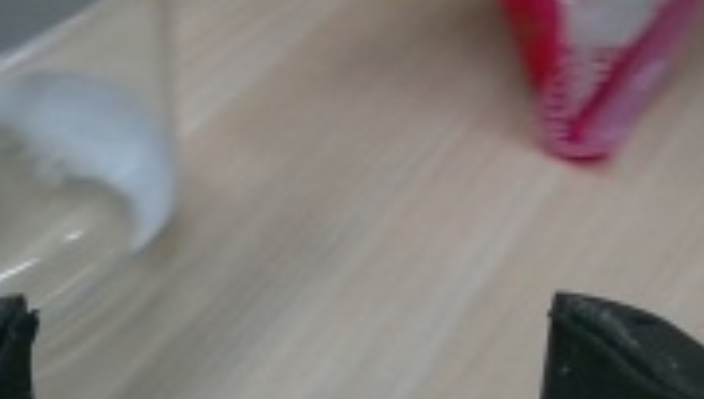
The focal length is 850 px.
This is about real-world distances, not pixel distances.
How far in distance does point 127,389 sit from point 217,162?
67mm

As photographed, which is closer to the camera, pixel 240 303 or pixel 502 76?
pixel 240 303

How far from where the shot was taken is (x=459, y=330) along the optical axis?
6.87 inches

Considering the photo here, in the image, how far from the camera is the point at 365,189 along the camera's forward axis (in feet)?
0.66

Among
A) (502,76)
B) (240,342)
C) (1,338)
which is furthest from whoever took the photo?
(502,76)

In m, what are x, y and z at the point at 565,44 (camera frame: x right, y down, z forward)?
(0.048, -0.035, 0.212)

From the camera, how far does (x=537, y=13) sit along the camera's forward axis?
0.697 feet

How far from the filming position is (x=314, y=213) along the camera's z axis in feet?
0.63

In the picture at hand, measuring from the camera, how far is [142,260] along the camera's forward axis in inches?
6.89

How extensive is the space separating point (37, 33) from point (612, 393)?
0.09 m

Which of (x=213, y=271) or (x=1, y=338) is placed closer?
(x=1, y=338)

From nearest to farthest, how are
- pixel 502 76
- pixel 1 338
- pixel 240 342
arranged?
pixel 1 338 < pixel 240 342 < pixel 502 76

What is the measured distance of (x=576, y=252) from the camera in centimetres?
19.7

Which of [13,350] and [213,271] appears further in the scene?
[213,271]

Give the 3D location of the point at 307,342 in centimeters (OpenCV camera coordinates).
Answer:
(-0.9, 2.8, 16.6)

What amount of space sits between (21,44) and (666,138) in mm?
171

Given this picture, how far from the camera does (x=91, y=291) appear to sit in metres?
0.17

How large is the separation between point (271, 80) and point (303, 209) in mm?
49

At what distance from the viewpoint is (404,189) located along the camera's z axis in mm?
203

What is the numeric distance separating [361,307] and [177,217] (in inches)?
1.80

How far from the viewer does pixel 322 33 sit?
24.8cm

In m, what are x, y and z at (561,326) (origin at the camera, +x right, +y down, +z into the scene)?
(0.023, 0.014, 0.098)
